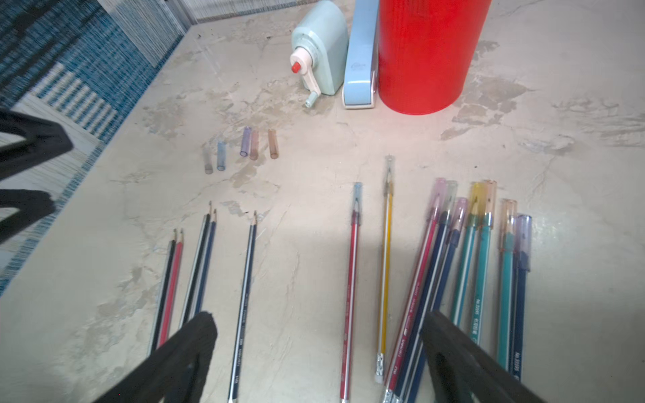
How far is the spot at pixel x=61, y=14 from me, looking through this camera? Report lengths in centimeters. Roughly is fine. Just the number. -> 39
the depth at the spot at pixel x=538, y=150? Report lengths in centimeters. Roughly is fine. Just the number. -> 23
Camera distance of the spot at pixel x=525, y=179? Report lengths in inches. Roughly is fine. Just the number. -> 9
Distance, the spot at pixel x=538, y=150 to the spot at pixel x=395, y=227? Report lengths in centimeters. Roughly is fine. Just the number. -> 16
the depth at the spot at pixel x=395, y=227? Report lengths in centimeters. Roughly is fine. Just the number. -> 23
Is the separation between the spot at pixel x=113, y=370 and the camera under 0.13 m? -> No
